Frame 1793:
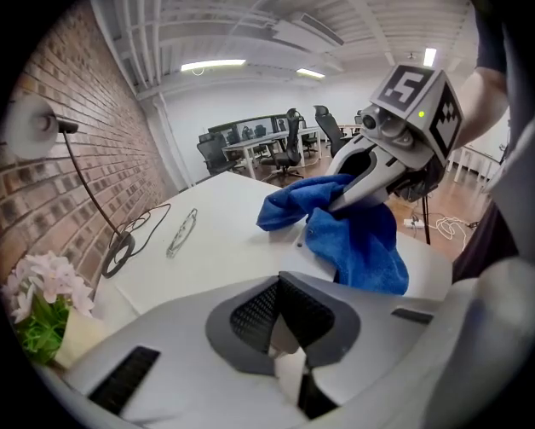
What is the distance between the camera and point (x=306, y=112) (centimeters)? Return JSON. {"value_cm": 394}
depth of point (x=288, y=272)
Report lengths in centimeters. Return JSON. {"value_cm": 10}
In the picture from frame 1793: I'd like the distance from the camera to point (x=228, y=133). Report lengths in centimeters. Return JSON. {"value_cm": 333}
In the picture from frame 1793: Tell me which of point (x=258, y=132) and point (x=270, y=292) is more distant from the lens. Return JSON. {"value": "point (x=258, y=132)"}
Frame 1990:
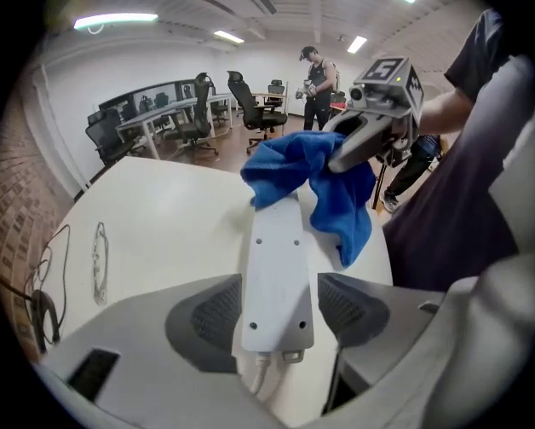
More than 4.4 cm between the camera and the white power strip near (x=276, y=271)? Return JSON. {"value": true}
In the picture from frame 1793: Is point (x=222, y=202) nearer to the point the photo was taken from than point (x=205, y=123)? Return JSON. {"value": true}
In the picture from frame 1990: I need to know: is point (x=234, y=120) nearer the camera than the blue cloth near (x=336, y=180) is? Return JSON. {"value": false}
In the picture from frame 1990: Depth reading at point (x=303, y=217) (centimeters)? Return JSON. {"value_cm": 19}
